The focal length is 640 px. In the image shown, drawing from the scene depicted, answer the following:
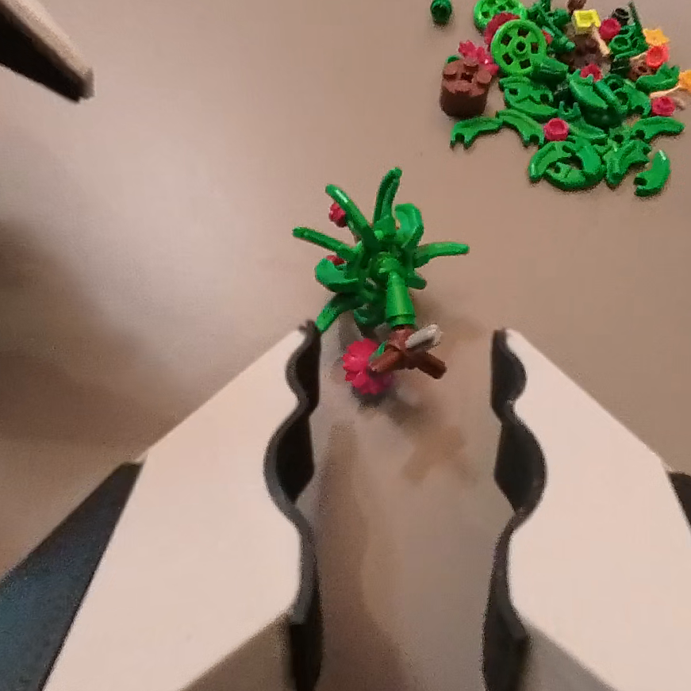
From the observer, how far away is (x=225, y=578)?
75mm

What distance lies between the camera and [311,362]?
5.04 inches

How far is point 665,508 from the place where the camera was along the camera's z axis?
3.15 inches

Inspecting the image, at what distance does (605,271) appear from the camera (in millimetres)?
185

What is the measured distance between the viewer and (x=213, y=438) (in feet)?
0.328

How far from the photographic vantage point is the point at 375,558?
5.95 inches
